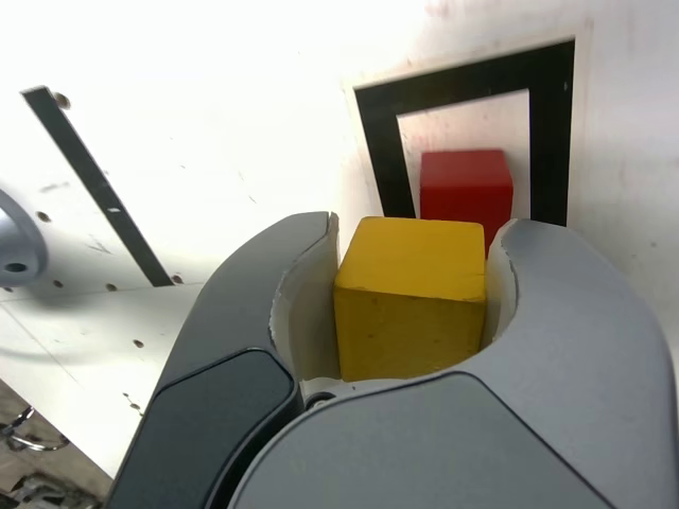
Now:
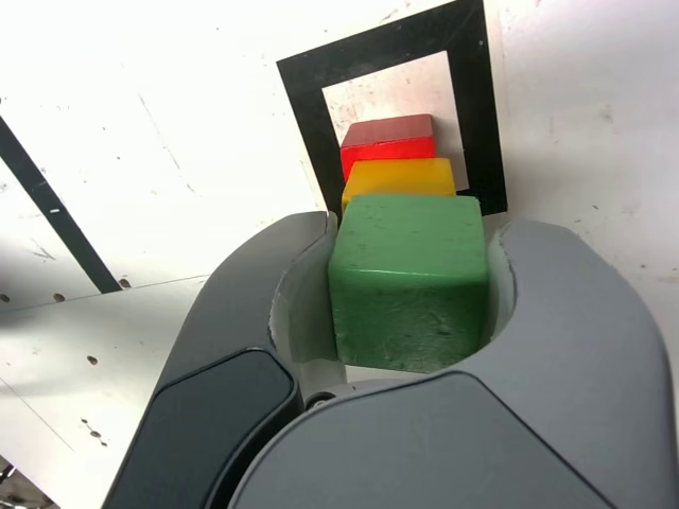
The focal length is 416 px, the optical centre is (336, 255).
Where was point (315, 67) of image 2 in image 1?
[393, 96]
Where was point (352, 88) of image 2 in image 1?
[428, 119]
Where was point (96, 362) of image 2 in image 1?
[141, 345]
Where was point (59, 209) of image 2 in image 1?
[119, 209]
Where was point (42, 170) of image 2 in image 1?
[106, 172]
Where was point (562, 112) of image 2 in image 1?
[636, 157]
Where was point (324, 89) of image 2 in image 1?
[399, 118]
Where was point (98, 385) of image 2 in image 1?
[141, 365]
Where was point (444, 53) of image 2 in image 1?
[526, 93]
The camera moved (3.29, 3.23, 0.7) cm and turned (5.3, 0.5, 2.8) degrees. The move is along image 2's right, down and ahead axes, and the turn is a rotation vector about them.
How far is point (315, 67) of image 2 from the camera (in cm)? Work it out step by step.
Same point in image 1: (393, 96)
Lens distortion: small
Corrected for the turn = (393, 96) rotated by (-5.3, -0.5, -2.8) degrees = (381, 136)
Parallax in y = 136 - 67 = 69 px
Pixels from centre = 136 - 255 = -119 px
Depth = (focal length * move down - pixels from centre * move ahead) / parallax = (416 * 3.23 - (-119) * 0.7) / 69 = (1343.68 - (-83.3)) / 69 = 1426.98 / 69 = 20.7 cm
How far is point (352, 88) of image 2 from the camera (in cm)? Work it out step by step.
Same point in image 1: (428, 119)
Lens distortion: small
Corrected for the turn = (428, 119) rotated by (-5.3, -0.5, -2.8) degrees = (416, 157)
Parallax in y = 157 - 88 = 69 px
Pixels from centre = 157 - 255 = -98 px
Depth = (focal length * move down - pixels from centre * move ahead) / parallax = (416 * 3.23 - (-98) * 0.7) / 69 = (1343.68 - (-68.6)) / 69 = 1412.28 / 69 = 20.5 cm
